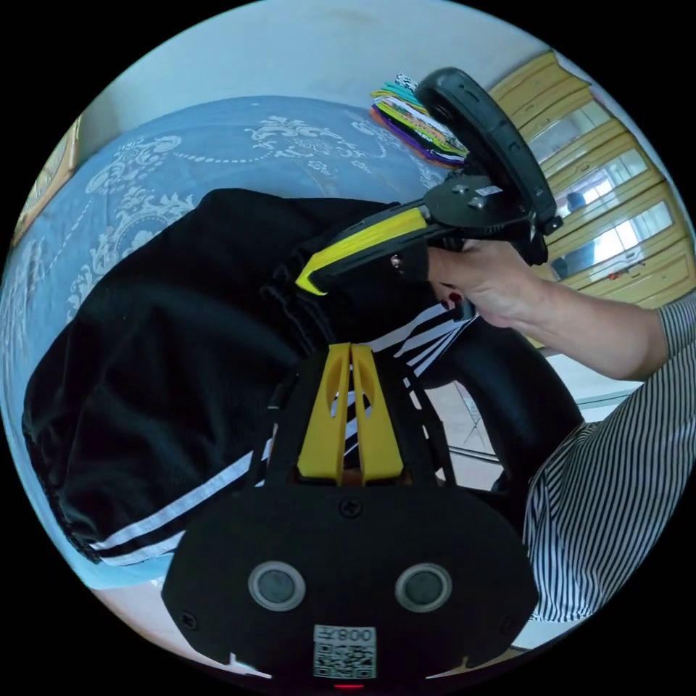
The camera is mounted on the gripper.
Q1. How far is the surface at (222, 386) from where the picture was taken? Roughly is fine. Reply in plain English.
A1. Relative to the camera, the surface at (222, 386) sits at a depth of 16 cm.

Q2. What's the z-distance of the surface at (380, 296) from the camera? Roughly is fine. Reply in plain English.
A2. Looking through the camera, the surface at (380, 296) is about 24 cm away.

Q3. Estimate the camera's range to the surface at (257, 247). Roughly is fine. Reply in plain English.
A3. The surface at (257, 247) sits 20 cm from the camera.

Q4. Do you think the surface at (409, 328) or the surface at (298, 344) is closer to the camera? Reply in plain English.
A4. In the depth comparison of the surface at (409, 328) and the surface at (298, 344), the closer one is the surface at (298, 344).

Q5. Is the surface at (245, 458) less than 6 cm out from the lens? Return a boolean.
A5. False

